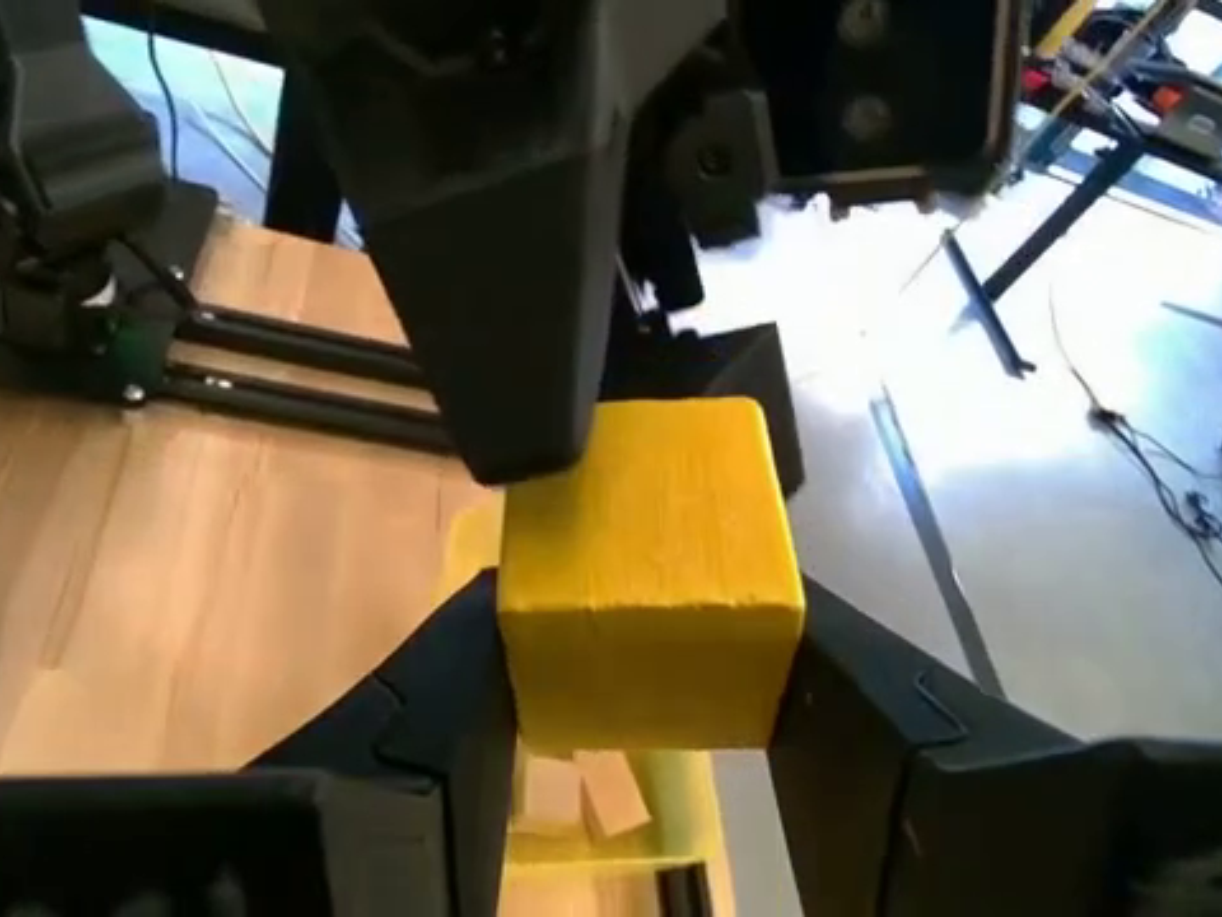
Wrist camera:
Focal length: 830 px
Give me the width of the yellow cube at x=640, y=574, please.
3.1 centimeters
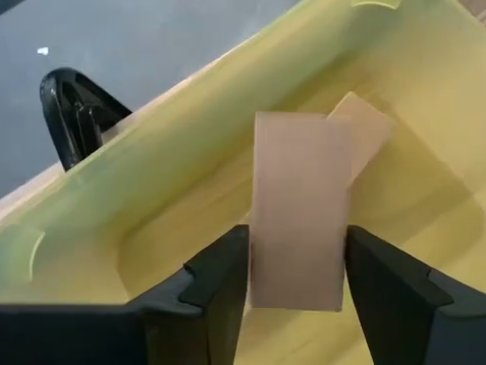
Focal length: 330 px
Give me the width of the plain tan bar at x=294, y=222, please.
2.9 centimeters
